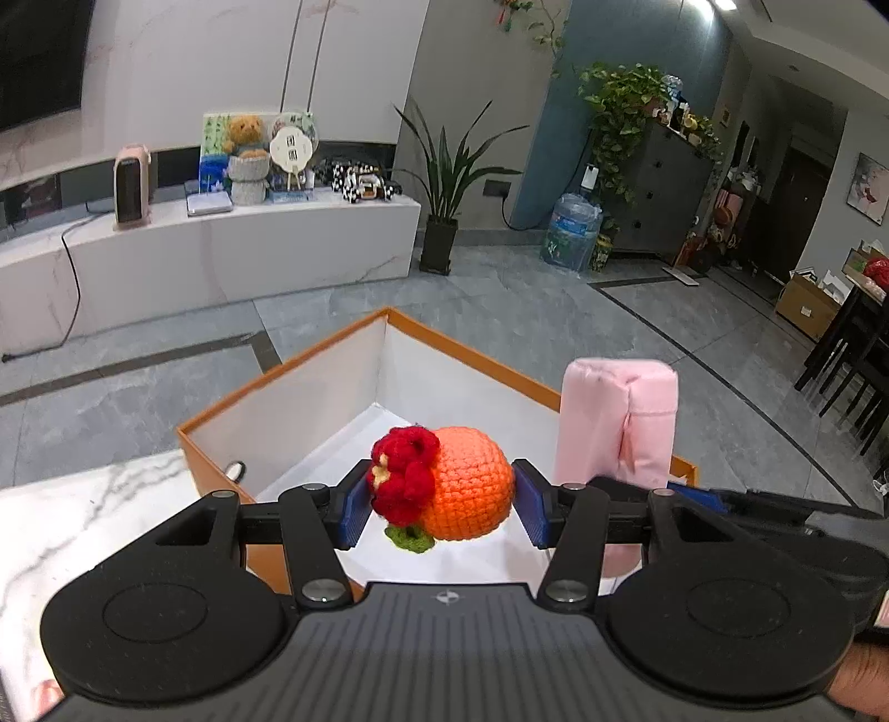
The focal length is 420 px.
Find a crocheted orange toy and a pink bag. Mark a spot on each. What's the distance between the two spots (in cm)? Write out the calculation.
Crocheted orange toy: at (445, 482), depth ≈ 12.1 cm
Pink bag: at (618, 407), depth ≈ 16.3 cm
Offset across the image ≈ 7.4 cm
Depth offset = 16.3 - 12.1 = 4.2 cm
Total distance = sqrt(offset across the image^2 + depth offset^2) = sqrt(7.4^2 + 4.2^2) = 8.5 cm
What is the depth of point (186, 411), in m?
0.84
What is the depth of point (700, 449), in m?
1.14
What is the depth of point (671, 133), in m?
1.93
